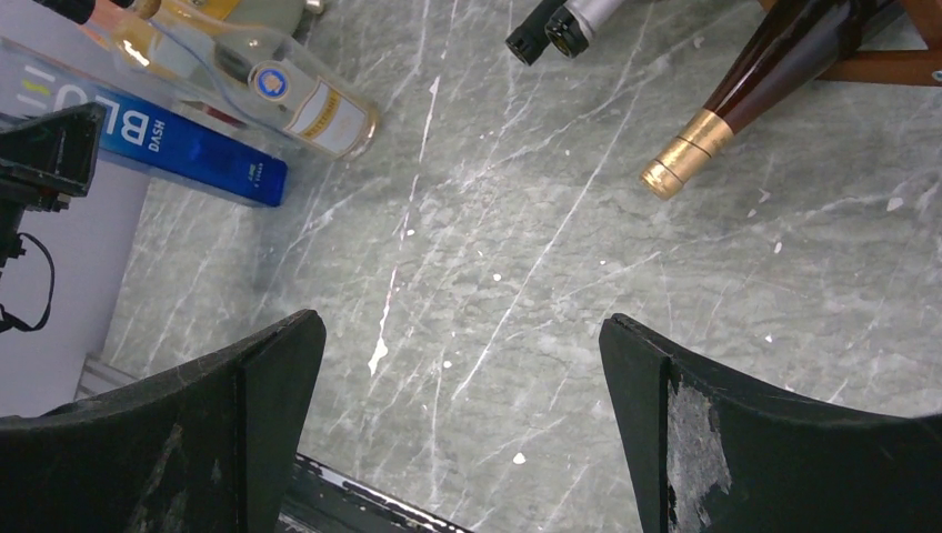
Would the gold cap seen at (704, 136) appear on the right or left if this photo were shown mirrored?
left

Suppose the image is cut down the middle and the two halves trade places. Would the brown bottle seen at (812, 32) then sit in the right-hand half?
no

